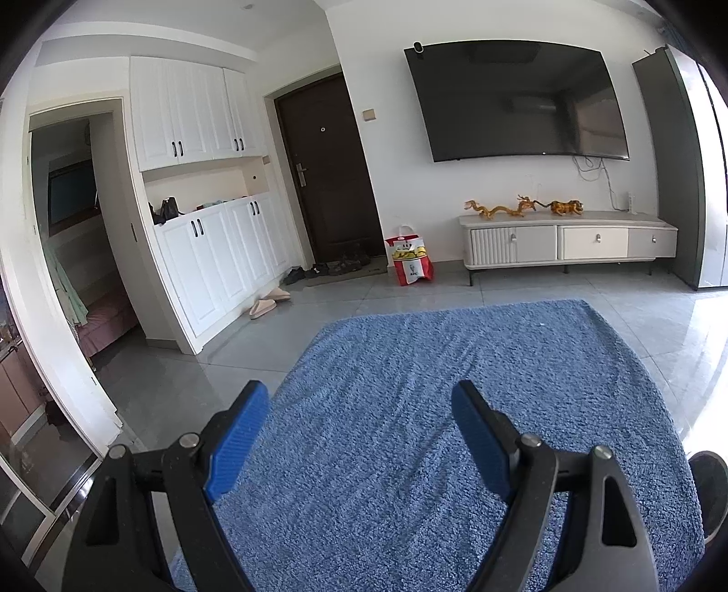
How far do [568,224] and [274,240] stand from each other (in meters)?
2.554

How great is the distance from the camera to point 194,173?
6.301 feet

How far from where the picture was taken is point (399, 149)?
172.7cm

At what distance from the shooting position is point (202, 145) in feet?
5.694

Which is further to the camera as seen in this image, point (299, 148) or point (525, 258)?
point (299, 148)

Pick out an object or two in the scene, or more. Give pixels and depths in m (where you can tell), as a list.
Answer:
- round bin (710,492)
- dark door (328,173): 2.594 m
- blue cloth (410,410): 0.352 m

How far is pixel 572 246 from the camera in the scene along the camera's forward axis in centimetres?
136.9

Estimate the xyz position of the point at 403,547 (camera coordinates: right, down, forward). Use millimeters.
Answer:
(40, 221, 186)

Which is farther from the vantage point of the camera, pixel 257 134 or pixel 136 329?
pixel 136 329

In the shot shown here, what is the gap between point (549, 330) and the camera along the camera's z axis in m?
0.404

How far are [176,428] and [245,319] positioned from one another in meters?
1.178

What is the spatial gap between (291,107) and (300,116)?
0.164 metres

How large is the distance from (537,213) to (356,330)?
1.642 metres

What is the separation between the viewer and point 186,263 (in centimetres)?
173.2

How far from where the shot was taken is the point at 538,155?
4.598 feet

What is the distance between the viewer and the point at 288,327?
1.870 meters

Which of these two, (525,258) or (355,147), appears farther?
(355,147)

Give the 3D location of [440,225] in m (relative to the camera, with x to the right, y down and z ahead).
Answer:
(0.572, -0.584, 1.871)
